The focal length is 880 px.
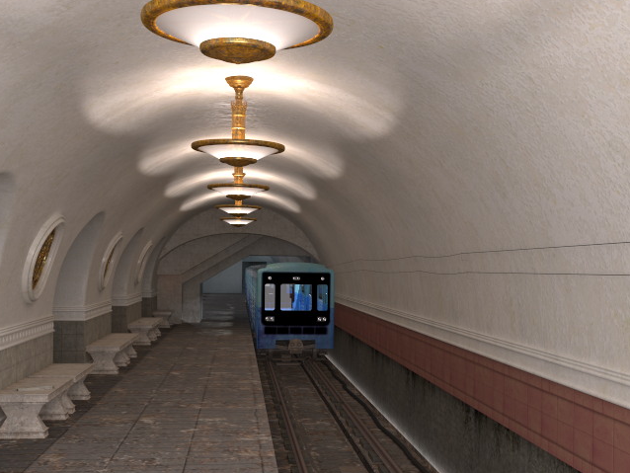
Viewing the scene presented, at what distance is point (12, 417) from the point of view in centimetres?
1003

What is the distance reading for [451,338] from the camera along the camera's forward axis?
11598 millimetres

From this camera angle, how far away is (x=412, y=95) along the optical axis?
807 cm

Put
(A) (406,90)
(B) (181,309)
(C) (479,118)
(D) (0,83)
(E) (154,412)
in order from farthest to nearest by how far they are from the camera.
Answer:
(B) (181,309)
(E) (154,412)
(A) (406,90)
(C) (479,118)
(D) (0,83)

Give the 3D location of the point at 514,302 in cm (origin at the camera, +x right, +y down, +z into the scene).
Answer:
(204, 68, 884)

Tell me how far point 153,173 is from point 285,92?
18.7ft

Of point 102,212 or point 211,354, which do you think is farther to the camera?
point 211,354

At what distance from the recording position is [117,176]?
13165 millimetres

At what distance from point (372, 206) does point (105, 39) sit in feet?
26.2

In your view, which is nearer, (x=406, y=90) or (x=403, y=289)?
(x=406, y=90)

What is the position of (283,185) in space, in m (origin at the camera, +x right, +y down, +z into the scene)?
(-0.70, -1.16, 20.03)

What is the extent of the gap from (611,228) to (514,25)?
169 centimetres

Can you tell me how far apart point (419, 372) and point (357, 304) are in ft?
23.4

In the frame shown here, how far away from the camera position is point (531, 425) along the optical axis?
840cm

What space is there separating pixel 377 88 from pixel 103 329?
11.2 m

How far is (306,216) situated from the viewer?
946 inches

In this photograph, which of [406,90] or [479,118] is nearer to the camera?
[479,118]

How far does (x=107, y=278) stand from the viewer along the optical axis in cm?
1785

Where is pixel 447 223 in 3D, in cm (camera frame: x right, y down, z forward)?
(161, -15, 1059)

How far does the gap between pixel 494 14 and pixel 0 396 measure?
719 centimetres

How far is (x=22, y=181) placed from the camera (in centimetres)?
918

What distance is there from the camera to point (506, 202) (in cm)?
814

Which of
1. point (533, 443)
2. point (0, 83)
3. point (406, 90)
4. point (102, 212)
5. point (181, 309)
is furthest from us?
point (181, 309)
